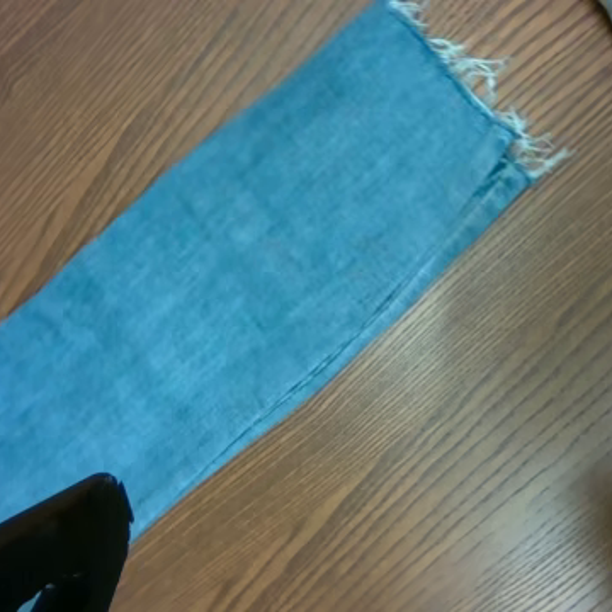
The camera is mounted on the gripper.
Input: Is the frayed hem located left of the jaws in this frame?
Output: No
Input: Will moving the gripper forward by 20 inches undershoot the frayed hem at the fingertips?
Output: No
